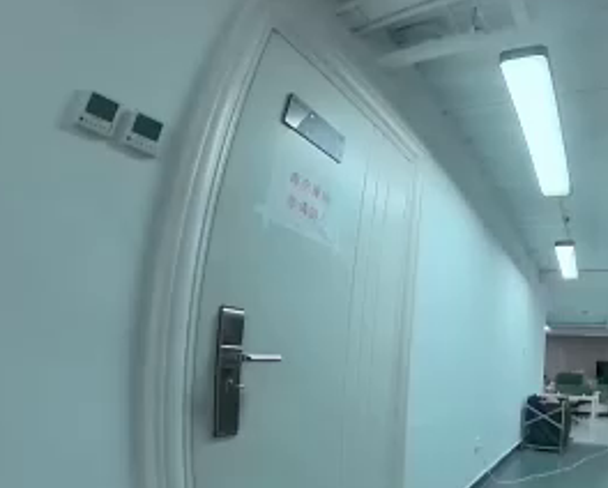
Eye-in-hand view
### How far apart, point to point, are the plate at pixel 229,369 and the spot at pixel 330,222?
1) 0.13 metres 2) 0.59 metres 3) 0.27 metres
2

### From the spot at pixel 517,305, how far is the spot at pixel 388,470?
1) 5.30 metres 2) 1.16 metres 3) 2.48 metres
3

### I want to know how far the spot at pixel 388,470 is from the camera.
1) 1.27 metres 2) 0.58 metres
1

